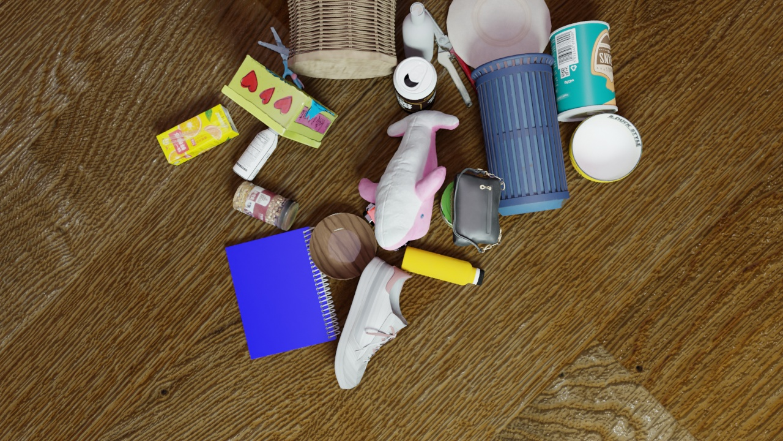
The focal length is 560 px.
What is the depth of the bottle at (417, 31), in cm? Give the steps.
Edges: (418, 2), (417, 56)
Actual span across the line of sight ≈ 9.1 cm
Span in pixels = √((418 - 417)² + (56 - 2)²) = 54 px
Depth = focal length · actual span / span in pixels = 560 · 9.1 / 54 = 94.4 cm
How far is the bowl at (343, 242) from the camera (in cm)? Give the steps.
Edges: (309, 246), (376, 246)
Actual span across the line of sight ≈ 12.2 cm
Span in pixels = 376 - 309 = 67 px
Depth = focal length · actual span / span in pixels = 560 · 12.2 / 67 = 102.0 cm
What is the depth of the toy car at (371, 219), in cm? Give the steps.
Edges: (365, 207), (401, 247)
Actual span across the line of sight ≈ 9.7 cm
Span in pixels = √((401 - 365)² + (247 - 207)²) = 54 px
Depth = focal length · actual span / span in pixels = 560 · 9.7 / 54 = 100.6 cm
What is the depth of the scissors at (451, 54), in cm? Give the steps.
Edges: (425, 9), (469, 106)
Actual span across the line of sight ≈ 19.5 cm
Span in pixels = √((469 - 425)² + (106 - 9)²) = 107 px
Depth = focal length · actual span / span in pixels = 560 · 19.5 / 107 = 102.1 cm
